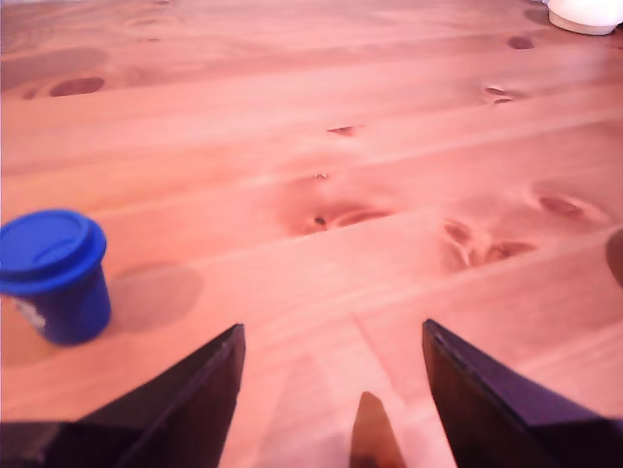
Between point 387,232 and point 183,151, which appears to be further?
point 183,151

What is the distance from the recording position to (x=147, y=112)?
291 mm

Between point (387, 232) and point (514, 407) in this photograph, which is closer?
point (514, 407)

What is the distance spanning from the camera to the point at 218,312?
0.17 metres

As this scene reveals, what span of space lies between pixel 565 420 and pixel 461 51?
1.321ft

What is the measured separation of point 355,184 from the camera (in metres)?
0.24

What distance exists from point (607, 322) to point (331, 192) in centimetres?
13.6

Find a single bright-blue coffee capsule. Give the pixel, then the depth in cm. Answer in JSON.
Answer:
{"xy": [54, 274], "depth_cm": 13.1}

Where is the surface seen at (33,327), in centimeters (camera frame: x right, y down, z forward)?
(-9.3, 3.1, 14.9)

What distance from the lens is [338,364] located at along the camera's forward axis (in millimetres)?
158

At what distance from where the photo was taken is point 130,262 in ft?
0.62

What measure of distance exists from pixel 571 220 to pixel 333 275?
5.22 inches

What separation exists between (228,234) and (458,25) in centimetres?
39.6

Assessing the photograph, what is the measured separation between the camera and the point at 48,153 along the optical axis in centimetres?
24.8

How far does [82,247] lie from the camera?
13.7 centimetres

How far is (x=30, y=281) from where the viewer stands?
0.423 feet

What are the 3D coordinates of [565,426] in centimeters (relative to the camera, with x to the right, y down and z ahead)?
(3.8, 2.9, 6.6)

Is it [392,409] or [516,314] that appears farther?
[516,314]
